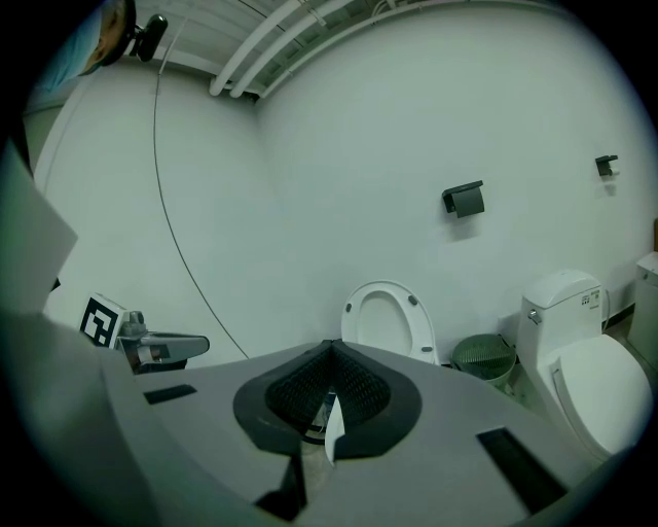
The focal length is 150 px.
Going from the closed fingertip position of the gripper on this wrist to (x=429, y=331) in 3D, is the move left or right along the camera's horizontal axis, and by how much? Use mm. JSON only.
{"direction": "right", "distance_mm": 361}

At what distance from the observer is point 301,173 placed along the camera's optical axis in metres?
1.027

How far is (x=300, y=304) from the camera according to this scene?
3.796ft

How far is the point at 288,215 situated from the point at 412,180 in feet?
2.959

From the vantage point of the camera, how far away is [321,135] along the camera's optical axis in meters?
0.880

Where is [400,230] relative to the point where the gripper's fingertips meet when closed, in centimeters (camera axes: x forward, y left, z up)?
(68.2, -38.6, 23.5)

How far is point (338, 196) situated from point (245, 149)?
2.939 ft

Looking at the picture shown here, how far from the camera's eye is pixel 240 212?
0.898m

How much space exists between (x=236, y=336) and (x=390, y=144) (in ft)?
4.364

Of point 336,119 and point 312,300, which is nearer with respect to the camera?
point 336,119

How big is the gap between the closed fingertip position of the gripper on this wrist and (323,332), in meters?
1.274

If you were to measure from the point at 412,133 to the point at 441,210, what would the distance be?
0.441 m

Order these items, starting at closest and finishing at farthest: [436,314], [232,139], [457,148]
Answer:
[457,148] < [436,314] < [232,139]

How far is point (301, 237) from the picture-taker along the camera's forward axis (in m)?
1.151

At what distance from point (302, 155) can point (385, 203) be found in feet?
2.301

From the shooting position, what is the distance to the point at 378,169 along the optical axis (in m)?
0.766

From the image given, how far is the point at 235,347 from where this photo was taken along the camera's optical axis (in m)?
0.694

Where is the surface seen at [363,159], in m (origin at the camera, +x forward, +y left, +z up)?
(0.792, -0.191, 0.607)

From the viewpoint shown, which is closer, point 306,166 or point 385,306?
point 385,306

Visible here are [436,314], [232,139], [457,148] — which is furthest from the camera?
[232,139]

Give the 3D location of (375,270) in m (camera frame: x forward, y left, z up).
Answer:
(0.912, -0.273, -0.040)

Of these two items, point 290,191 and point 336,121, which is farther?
point 290,191

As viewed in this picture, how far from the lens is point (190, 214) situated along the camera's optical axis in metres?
0.642

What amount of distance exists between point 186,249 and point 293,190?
0.813 metres

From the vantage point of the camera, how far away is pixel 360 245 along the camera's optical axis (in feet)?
3.053

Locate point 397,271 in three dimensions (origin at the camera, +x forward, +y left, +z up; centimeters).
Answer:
(84.5, -38.2, -4.3)

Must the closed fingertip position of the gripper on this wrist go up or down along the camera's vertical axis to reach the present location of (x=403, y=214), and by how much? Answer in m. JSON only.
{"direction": "up", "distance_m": 0.314}
